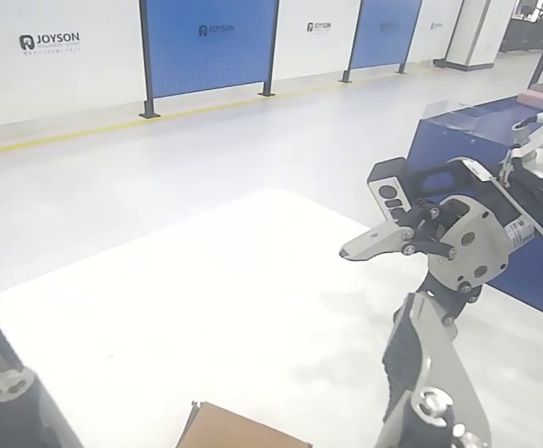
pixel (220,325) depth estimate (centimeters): 43.3
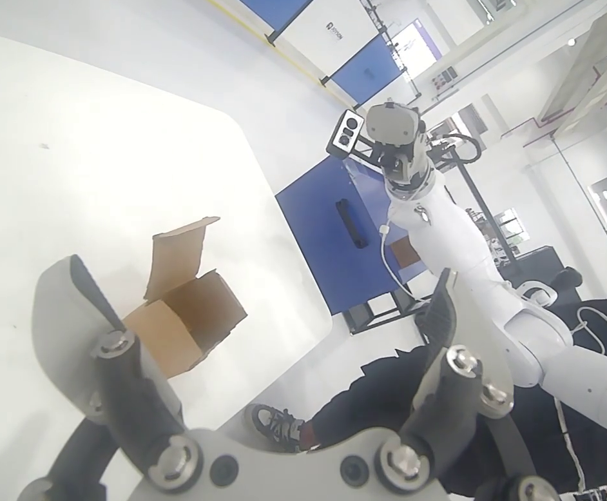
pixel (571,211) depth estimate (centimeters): 581.0
